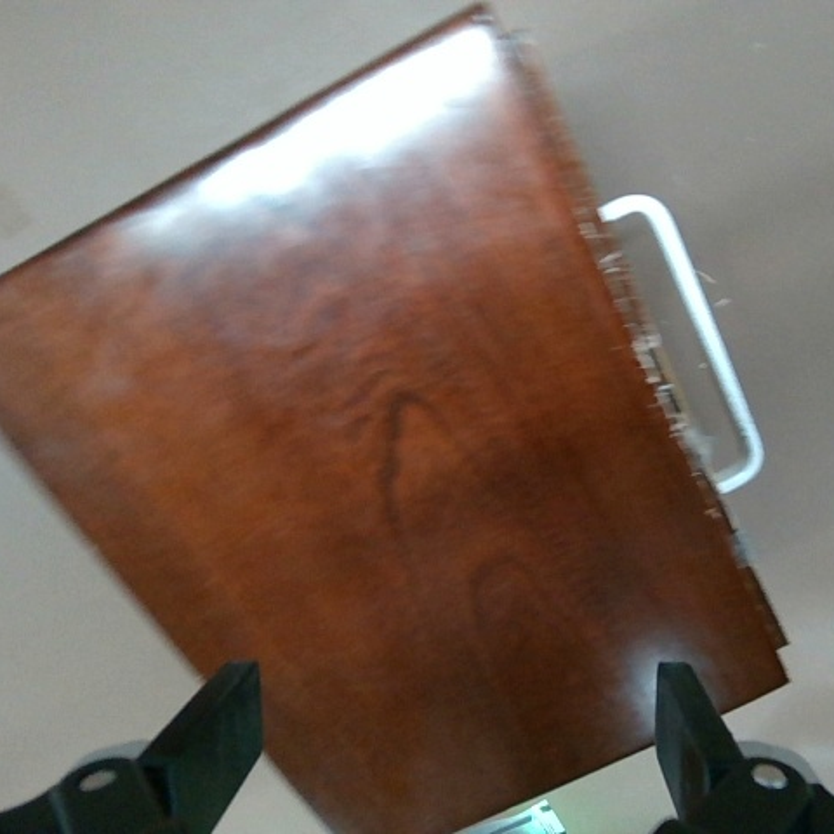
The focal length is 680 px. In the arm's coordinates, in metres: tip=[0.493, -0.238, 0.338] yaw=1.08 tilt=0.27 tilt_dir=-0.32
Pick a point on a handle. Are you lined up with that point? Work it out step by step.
Handle: at (734, 476)
Spot straight below the gripper: (463, 457)
Gap right in the image ≈ 0.207 m
Gap up in the image ≈ -0.110 m
Image right, in the arm's axes = (cos(yaw), sin(yaw)) = (cos(1.08), sin(1.08)) = (0.471, 0.882)
Image up, in the arm's axes = (-sin(yaw), cos(yaw)) = (-0.882, 0.471)
Move = gap right × image right + gap up × image up = 0.207 × (0.471, 0.882) + (-0.110) × (-0.882, 0.471) = (0.195, 0.131) m
Target = tip + move = (0.493, -0.238) + (0.195, 0.131) = (0.688, -0.107) m
Length of the move = √(0.195² + 0.131²) = 0.235 m
Lined up (within 0.02 m)? 0.235 ≥ 0.02, so no
